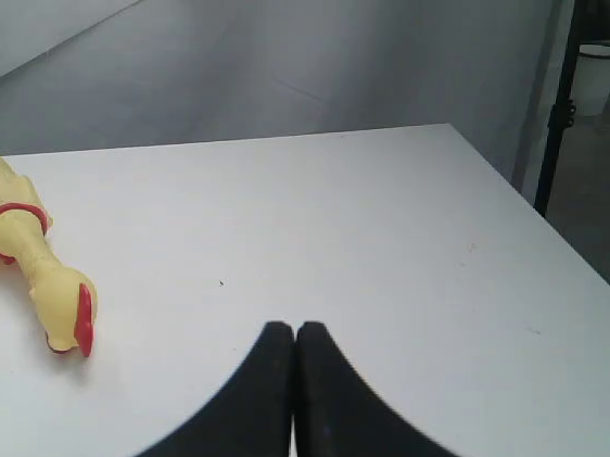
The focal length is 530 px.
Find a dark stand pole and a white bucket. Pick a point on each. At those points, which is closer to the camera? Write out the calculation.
Dark stand pole: at (564, 109), depth ≈ 89.7 cm
White bucket: at (600, 60), depth ≈ 246.2 cm
Comparison: 89.7 < 246.2
Answer: dark stand pole
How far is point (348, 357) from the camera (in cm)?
36.0
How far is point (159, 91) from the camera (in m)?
0.852
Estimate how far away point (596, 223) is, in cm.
186.6
